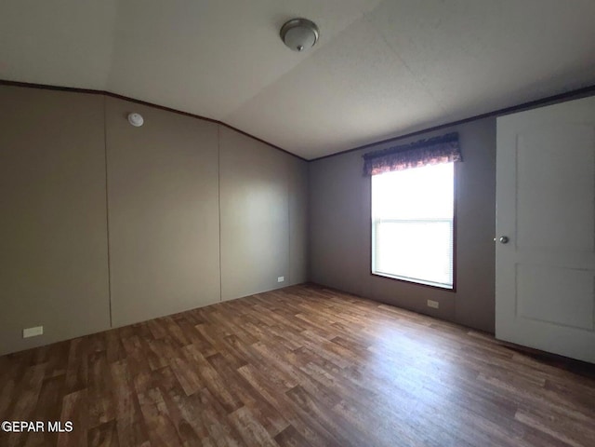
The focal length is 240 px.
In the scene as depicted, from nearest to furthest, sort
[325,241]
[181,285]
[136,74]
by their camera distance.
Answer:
[136,74], [181,285], [325,241]

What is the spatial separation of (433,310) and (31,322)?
13.8 feet

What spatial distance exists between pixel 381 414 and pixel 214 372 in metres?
1.24

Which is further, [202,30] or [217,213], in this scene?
[217,213]

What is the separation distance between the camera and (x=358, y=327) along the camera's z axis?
2619mm

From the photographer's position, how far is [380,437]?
4.25 feet

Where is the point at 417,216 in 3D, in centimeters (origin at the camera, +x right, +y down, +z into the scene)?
(156, -9, 310)

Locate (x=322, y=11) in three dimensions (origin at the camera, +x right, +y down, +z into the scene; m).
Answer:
(0.16, -1.38, 1.56)

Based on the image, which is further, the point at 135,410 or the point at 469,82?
the point at 469,82

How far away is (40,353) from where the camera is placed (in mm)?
2154

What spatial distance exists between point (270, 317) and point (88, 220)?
87.8 inches

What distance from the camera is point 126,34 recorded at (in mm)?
1771

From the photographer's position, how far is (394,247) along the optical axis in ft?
11.0

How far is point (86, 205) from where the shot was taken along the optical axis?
249cm

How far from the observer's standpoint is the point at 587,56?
1.70 meters

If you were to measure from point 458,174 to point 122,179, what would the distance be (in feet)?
12.4

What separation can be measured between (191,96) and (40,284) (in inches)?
94.9

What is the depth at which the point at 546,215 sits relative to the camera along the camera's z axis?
2033 mm

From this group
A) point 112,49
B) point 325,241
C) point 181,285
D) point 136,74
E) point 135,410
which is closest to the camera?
point 135,410

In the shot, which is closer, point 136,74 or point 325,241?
point 136,74

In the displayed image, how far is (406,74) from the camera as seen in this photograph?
204cm

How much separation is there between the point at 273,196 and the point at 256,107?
146cm

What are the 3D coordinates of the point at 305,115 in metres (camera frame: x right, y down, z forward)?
(0.10, -1.32, 2.91)
